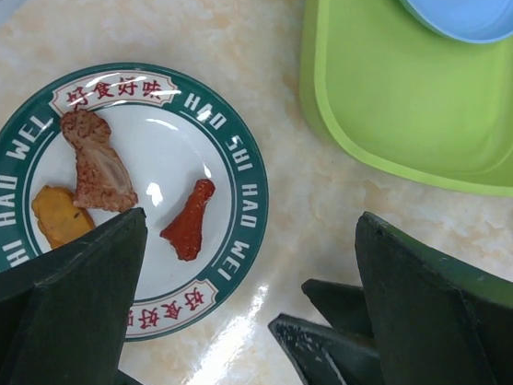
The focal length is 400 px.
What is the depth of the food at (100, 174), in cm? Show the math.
True span ~ 7.2 cm
Edges: (90, 111), (107, 210)
Span in pixels = sqrt((107 - 90)**2 + (210 - 111)**2) = 100 px
Distance = focal length * true span / span in pixels = 400 * 7.2 / 100 = 28.8 cm
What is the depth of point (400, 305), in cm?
10.5
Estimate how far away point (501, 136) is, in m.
0.403
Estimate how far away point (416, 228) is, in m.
0.385
